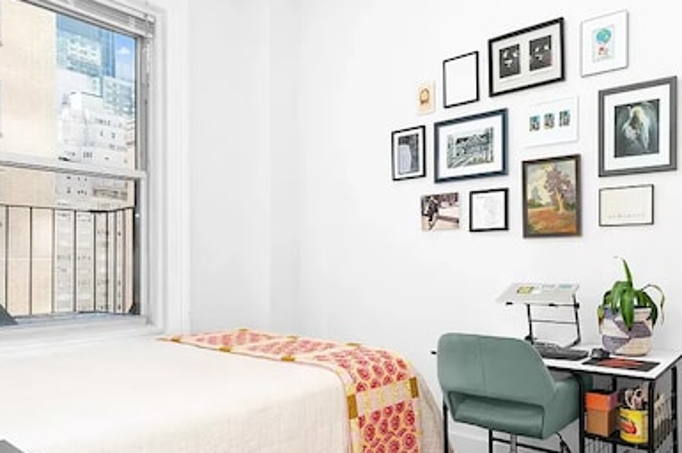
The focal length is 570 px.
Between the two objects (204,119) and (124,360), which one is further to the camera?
(204,119)

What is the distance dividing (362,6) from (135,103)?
1.48 meters

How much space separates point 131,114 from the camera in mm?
3565

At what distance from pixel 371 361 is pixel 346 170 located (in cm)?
150

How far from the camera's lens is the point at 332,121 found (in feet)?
12.3

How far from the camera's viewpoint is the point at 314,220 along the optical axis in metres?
3.79

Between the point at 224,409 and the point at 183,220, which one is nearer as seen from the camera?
the point at 224,409

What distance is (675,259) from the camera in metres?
2.27

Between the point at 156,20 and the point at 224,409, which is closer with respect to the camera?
the point at 224,409

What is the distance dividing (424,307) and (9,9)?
2.62 metres

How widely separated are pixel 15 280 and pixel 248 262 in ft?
4.25

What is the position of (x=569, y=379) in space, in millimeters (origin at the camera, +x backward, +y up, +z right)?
(-2133, -606, 904)

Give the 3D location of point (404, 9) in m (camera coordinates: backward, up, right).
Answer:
(-3.39, 1.25, 0.38)

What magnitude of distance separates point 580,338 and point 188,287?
2.26m

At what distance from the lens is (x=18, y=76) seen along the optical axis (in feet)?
10.4

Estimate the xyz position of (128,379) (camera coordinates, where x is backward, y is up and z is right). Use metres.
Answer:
(-2.24, -0.59, -0.81)

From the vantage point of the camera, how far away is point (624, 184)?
96.1 inches

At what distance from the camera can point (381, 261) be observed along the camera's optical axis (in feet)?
11.1

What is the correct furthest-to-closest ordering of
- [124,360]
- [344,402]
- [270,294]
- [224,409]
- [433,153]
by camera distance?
[270,294], [433,153], [124,360], [344,402], [224,409]

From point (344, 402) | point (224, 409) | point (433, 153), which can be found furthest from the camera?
point (433, 153)

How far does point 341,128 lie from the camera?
3683mm

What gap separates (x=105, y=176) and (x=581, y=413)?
2800 mm

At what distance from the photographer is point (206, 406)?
73.8 inches
